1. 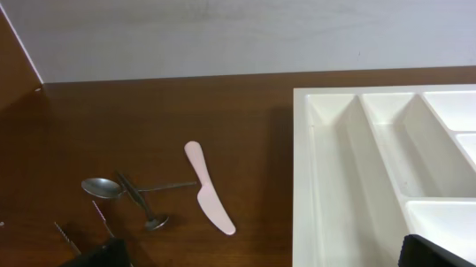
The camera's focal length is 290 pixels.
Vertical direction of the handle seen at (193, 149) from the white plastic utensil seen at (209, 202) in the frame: up
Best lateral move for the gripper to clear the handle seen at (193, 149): right.
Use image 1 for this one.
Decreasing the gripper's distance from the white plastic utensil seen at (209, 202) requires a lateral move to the left.
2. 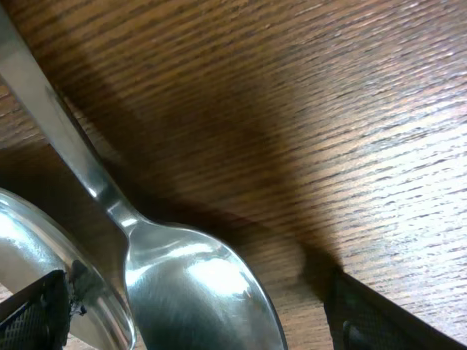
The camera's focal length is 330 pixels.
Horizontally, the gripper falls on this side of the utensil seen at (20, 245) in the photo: right
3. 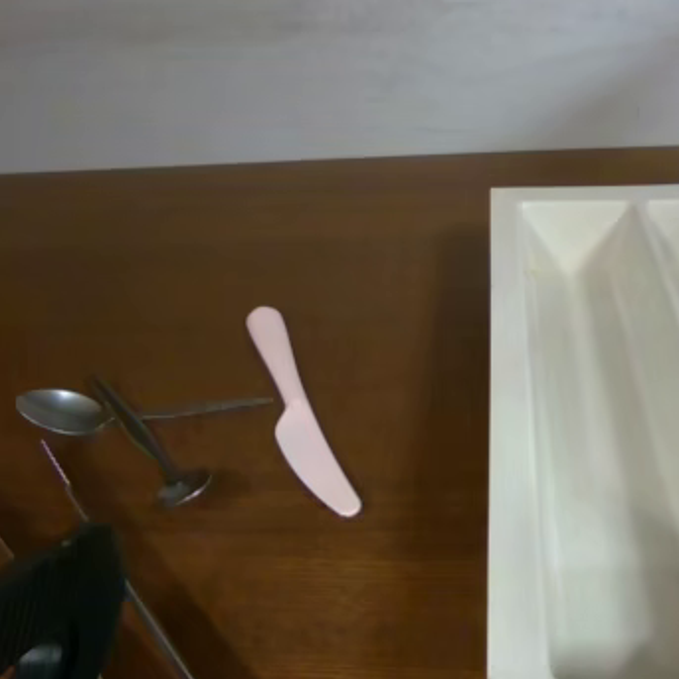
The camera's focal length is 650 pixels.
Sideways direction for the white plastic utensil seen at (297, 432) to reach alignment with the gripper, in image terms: right.
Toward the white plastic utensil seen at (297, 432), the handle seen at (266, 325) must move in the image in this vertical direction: down.
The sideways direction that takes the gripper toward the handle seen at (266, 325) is left.
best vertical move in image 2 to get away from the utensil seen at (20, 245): down
